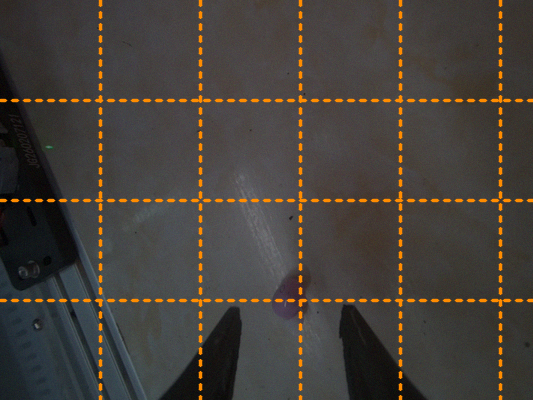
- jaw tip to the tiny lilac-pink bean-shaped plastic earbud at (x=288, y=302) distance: 2.8cm
